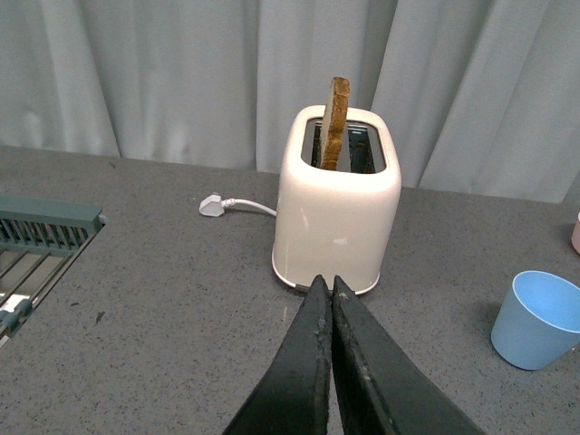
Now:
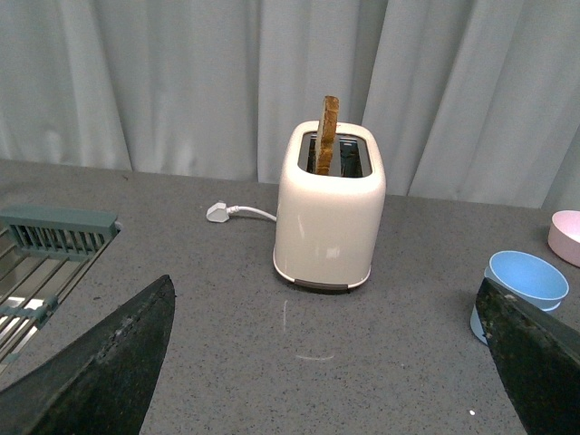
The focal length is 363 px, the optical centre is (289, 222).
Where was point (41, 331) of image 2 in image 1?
[10, 342]
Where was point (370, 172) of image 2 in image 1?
[383, 167]
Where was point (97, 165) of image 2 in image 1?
[82, 150]
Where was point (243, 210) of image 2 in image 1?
[239, 203]
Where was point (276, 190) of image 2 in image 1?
[277, 183]
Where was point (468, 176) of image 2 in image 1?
[485, 167]
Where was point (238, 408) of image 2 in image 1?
out of view
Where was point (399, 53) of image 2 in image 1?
[415, 30]
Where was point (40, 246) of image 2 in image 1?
[18, 239]
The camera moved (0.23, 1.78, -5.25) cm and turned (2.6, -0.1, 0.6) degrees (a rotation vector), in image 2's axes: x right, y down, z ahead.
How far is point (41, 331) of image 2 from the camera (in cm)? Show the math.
Same point in image 1: (10, 342)
Lens distortion: small
Corrected for the turn = (10, 342) rotated by (-2.6, 0.1, -0.6) degrees = (8, 363)
Disparity in x = 8 - 41 = -33 px
Pixels from centre = 8 - 289 = -281 px
Depth = (focal length × move right - pixels from centre × move ahead) / disparity = (363 × 0.23 - (-281) × (-5.25)) / (-33) = (83.49 - 1475.25) / (-33) = -1391.76 / (-33) = 42.2 cm
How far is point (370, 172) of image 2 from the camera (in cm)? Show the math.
Same point in image 1: (383, 167)
Lens distortion: small
Corrected for the turn = (383, 167) rotated by (-2.6, 0.1, -0.6) degrees = (383, 183)
Disparity in x = 383 - 370 = 13 px
Pixels from centre = 383 - 289 = 94 px
Depth = (focal length × move right - pixels from centre × move ahead) / disparity = (363 × 0.23 - 94 × (-5.25)) / 13 = (83.49 - (-493.5)) / 13 = 576.99 / 13 = 44.4 cm
